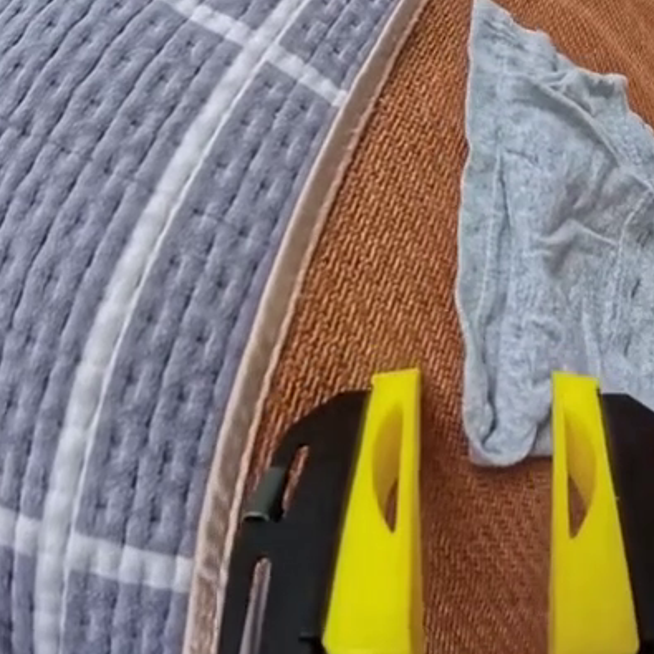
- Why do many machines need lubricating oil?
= Oil reduces friction and wear between moving parts.
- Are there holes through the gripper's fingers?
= Yes, each finger has a curved opening in it.
- Straight-line distance, the point at (616, 265) to the spot at pixel (318, 396) (cm)? Leave out the unit.
= 38.1
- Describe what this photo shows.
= A gripper with yellow fingers and black side parts reaches in from the bottom of the view. In front of it, a crumpled pale gray-blue cloth lies on a woven orange-brown surface. On the left is a quilted gray-blue fabric with white stripes and a beige edge.
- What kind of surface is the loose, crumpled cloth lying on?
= Woven orange-brown fabric
- Any idea how far the spot at pixel (505, 626) is from the spot at pixel (538, 389) (cm)? Leave out the unit.
= 22.6
